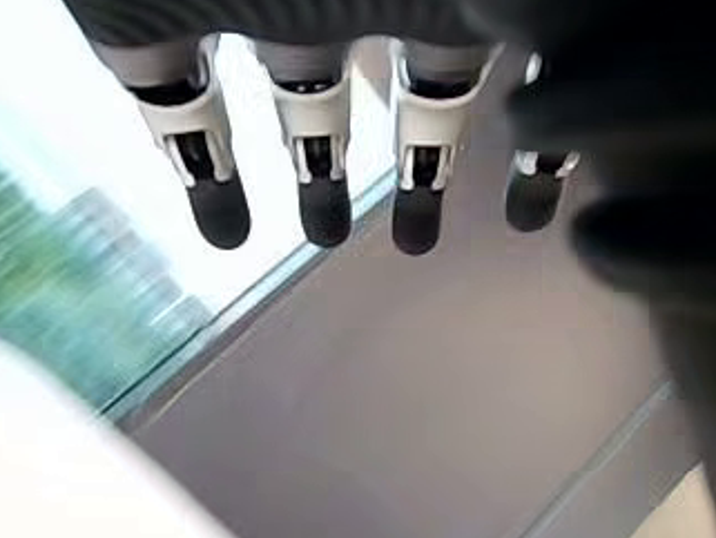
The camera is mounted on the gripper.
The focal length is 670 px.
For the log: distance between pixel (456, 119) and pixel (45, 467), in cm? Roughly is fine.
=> Estimated: 14 centimetres.
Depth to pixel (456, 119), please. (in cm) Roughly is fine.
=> 14 centimetres from the camera.
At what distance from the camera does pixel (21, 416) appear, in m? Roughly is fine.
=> The camera is 0.18 metres from pixel (21, 416).
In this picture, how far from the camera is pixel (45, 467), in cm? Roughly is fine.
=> Depth: 17 centimetres.
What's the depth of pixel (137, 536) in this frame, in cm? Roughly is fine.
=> Approximately 17 centimetres.
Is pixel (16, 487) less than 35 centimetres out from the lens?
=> yep
